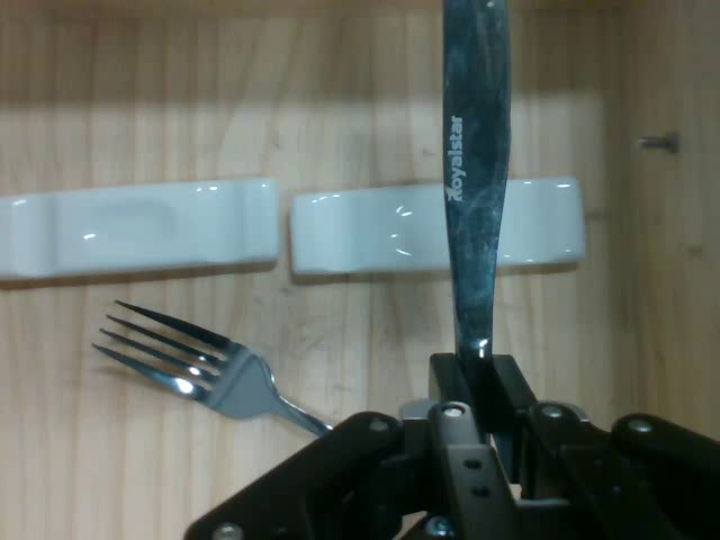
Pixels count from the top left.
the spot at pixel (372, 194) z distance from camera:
10.8 in
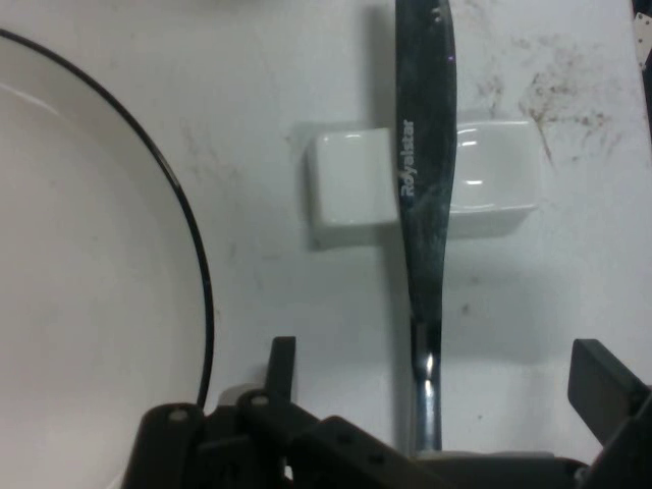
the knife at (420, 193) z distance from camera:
7.5 in
